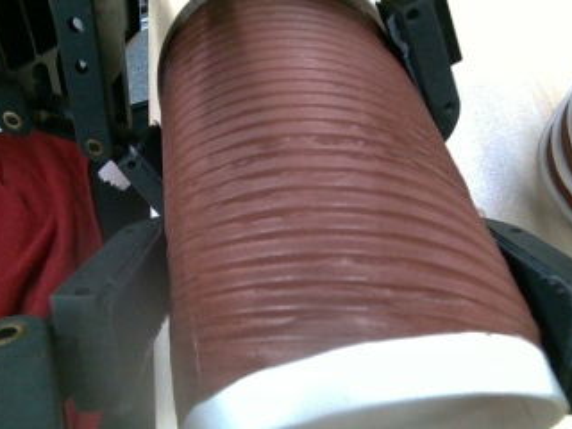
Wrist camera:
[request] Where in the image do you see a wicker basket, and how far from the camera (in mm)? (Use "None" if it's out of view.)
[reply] None
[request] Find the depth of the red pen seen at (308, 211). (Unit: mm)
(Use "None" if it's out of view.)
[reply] None
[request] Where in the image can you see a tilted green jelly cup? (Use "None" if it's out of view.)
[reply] None
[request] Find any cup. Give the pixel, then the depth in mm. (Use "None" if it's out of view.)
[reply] (324, 195), 57 mm
